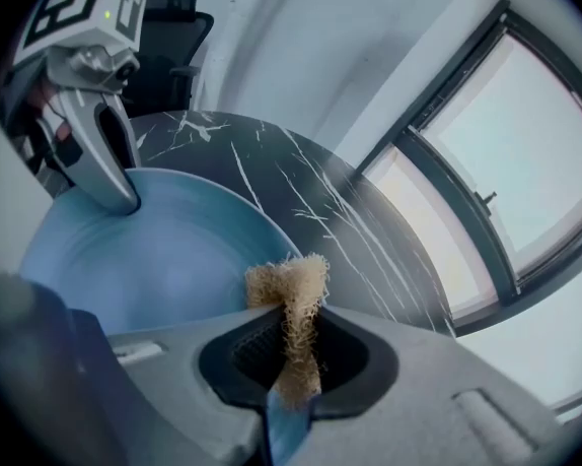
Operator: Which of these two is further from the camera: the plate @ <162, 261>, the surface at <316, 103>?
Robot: the surface at <316, 103>
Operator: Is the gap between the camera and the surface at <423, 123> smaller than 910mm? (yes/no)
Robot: yes
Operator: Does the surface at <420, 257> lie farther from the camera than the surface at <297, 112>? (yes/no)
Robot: no
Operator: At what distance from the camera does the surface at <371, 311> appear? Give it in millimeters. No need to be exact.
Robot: 159mm
